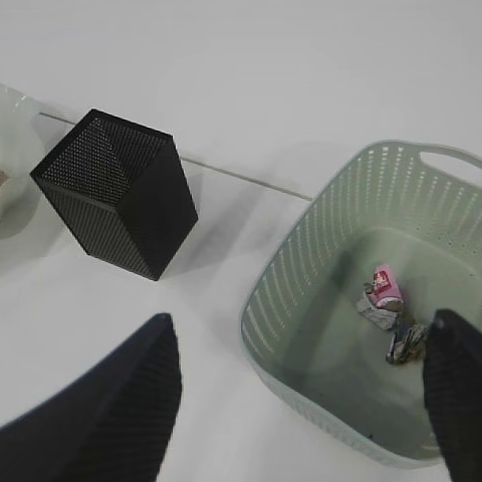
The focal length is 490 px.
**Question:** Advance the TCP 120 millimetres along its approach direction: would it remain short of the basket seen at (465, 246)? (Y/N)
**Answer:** Y

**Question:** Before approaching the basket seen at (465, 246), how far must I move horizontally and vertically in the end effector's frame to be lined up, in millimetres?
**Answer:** Go 144 millimetres to the right and 117 millimetres down.

